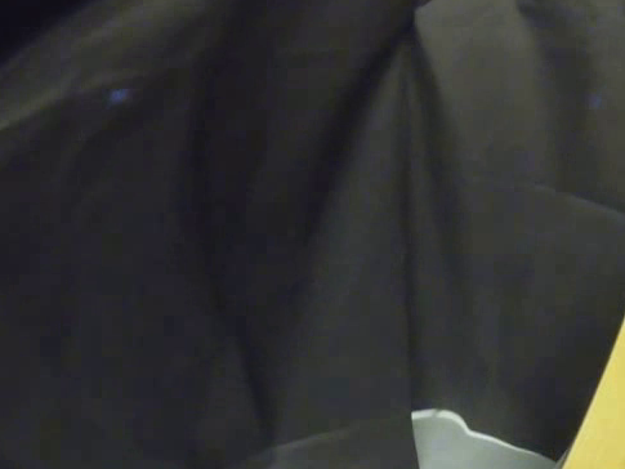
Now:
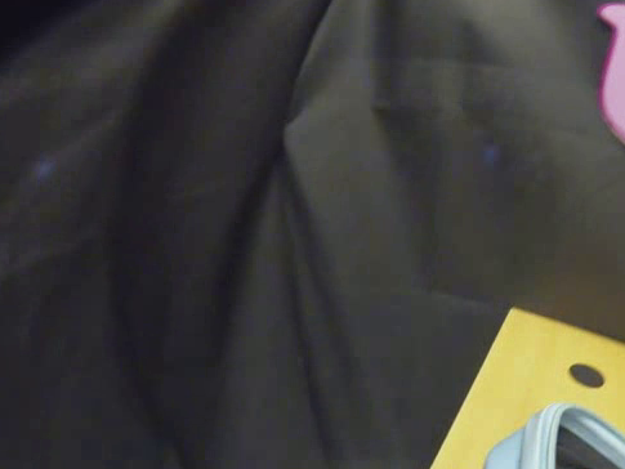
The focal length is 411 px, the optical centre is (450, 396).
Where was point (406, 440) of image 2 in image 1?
[503, 363]
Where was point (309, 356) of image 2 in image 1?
[415, 254]
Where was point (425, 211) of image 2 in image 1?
[576, 104]
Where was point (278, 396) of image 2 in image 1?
[373, 294]
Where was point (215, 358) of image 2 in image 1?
[304, 237]
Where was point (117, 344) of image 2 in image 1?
[182, 203]
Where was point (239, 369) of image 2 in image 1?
[331, 254]
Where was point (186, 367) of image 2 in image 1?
[266, 243]
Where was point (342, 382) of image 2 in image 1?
[446, 290]
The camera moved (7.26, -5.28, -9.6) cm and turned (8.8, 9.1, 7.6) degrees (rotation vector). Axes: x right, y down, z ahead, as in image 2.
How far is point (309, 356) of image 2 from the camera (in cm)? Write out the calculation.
In image 1: (415, 254)
Lens distortion: too large to triangulate
Depth by eye: about 65.7 cm
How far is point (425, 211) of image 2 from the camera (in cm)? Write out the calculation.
In image 1: (576, 104)
Lens distortion: too large to triangulate
Depth by eye: about 52.6 cm
